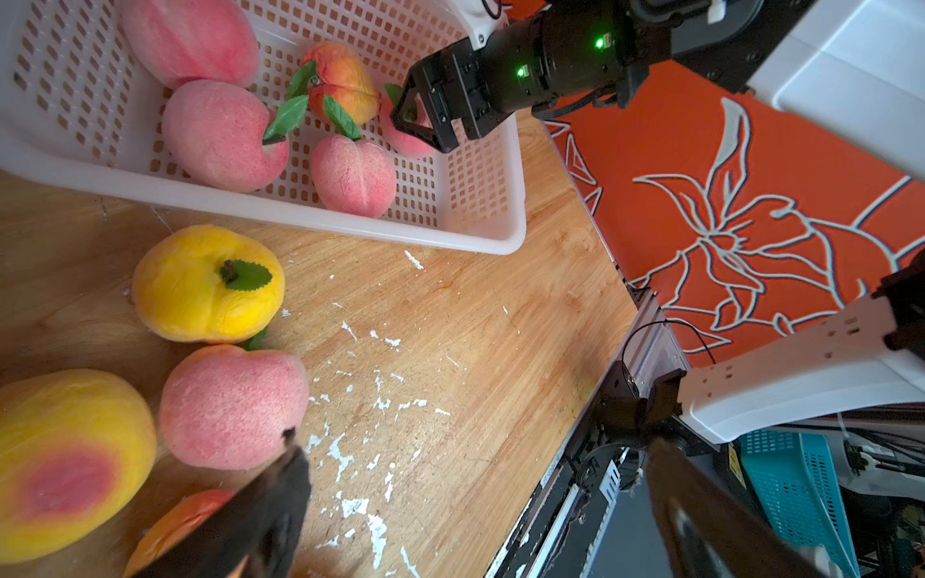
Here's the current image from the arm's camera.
From the camera's view, which way should the gripper move to reach the leaf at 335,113: left or right? Left.
Which thirds line would the basket at 104,123 have to cross the centre of the frame to reach: left or right? Right.
